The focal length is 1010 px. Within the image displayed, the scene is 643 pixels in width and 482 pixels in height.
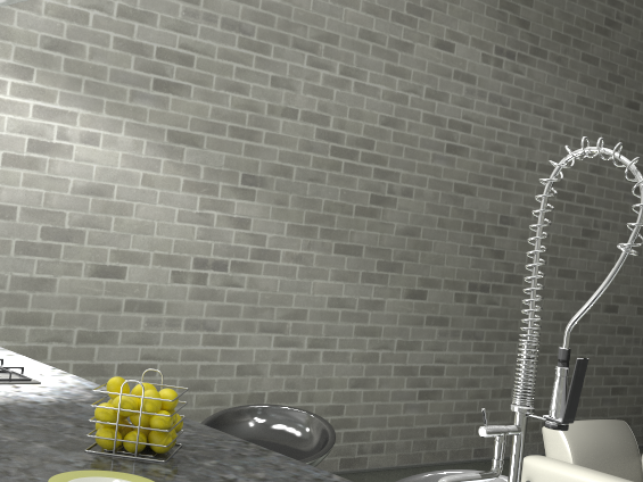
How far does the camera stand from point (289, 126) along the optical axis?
20.2 ft

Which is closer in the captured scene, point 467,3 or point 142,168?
point 142,168

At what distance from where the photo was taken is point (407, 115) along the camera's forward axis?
22.4ft

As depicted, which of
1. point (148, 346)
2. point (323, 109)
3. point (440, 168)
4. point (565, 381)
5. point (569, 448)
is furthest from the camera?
point (440, 168)

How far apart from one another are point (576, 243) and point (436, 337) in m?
1.76

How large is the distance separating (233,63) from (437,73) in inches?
69.1

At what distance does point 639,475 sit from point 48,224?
11.2 feet

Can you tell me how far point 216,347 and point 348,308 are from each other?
1060 millimetres

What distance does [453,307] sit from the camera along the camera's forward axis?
287 inches

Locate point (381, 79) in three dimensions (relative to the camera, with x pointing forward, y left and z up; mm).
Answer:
(6648, -399, 1073)

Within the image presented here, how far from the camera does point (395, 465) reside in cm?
703

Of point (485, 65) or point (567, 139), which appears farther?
point (567, 139)

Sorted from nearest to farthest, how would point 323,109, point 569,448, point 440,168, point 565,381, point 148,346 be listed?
point 565,381 → point 569,448 → point 148,346 → point 323,109 → point 440,168

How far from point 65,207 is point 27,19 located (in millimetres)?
970

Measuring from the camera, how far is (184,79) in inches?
222

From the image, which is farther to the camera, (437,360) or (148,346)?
(437,360)

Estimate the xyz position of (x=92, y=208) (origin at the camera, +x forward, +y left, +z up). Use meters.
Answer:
(5.32, 1.21, 0.17)

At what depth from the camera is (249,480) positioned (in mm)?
2207

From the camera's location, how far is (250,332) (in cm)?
609

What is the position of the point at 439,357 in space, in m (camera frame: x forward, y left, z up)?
(7.24, -0.84, -0.83)

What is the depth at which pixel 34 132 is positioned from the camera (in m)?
5.06

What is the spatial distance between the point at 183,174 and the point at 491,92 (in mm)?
2746

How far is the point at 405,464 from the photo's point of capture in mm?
7094
